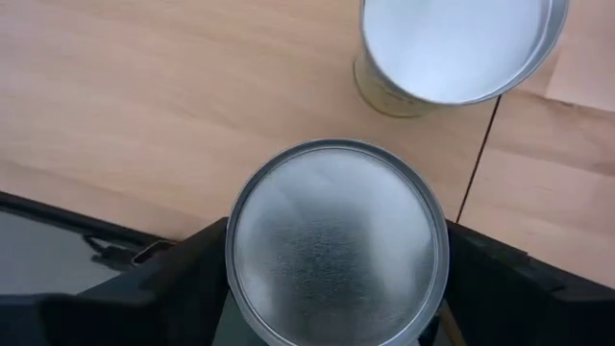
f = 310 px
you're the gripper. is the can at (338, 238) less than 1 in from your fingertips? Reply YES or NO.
YES
